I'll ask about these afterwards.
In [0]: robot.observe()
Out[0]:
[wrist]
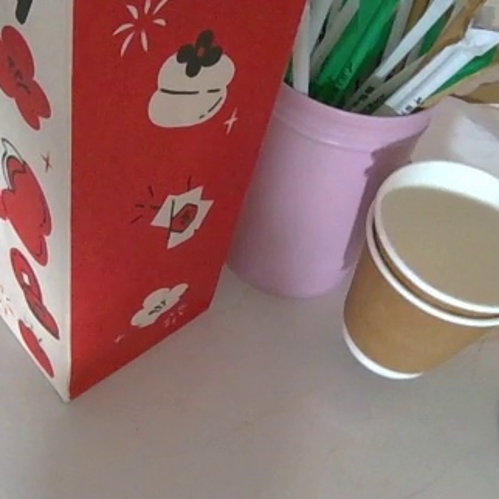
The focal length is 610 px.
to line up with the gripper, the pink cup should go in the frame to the left.
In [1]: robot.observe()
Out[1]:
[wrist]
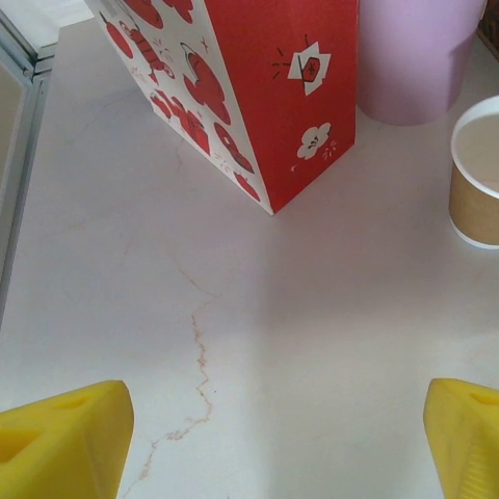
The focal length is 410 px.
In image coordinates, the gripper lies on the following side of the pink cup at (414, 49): left.
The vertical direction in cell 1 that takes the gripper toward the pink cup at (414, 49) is up.
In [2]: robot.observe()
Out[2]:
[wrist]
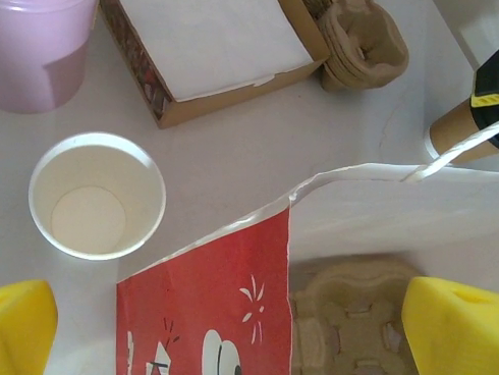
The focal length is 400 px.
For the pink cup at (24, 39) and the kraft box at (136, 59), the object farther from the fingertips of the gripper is the kraft box.
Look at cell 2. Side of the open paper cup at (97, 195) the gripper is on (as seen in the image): right
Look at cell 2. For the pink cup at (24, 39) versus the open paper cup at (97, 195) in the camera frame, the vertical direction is up.
